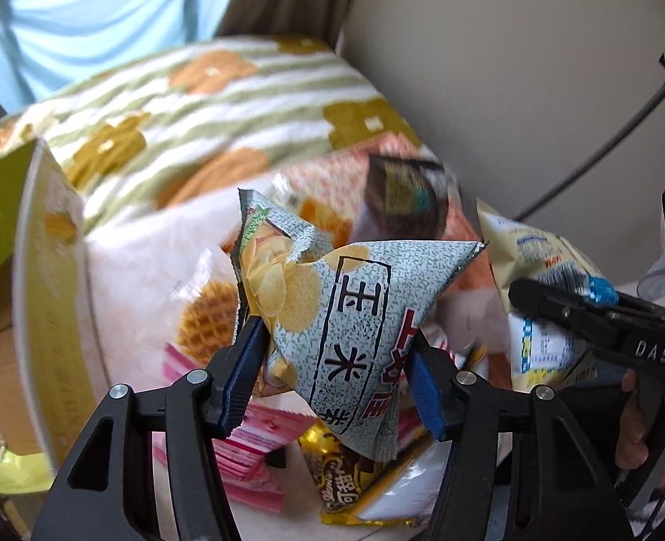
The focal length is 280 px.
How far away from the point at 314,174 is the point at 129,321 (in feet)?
0.909

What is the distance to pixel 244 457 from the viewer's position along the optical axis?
0.139 m

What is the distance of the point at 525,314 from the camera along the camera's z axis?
0.420 ft

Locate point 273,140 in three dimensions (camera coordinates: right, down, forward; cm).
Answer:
(-13.6, -29.7, 59.1)

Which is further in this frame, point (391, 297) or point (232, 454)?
point (232, 454)

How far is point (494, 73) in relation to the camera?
21.04 inches

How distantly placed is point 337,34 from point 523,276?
1.318 metres

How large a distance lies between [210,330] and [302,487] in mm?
164

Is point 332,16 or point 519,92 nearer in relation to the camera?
point 519,92

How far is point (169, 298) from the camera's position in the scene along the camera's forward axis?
0.242 metres

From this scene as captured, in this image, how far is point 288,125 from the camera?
2.041 ft

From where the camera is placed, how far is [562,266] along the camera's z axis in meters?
0.116

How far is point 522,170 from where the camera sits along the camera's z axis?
0.604 meters

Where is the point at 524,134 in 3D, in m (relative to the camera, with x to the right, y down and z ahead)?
(0.508, -0.347, 0.552)

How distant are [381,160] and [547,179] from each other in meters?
0.649

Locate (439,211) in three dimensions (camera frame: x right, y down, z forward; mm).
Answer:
(92, -50, 227)

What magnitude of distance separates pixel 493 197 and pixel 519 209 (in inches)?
3.68

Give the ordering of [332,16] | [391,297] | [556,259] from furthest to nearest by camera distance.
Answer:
[332,16], [556,259], [391,297]

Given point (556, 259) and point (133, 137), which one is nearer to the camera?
point (556, 259)

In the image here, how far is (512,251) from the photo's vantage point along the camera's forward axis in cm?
13.2

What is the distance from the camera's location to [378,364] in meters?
0.085

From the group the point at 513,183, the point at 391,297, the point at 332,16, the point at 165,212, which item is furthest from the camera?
the point at 332,16

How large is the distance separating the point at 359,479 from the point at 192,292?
8.19 inches
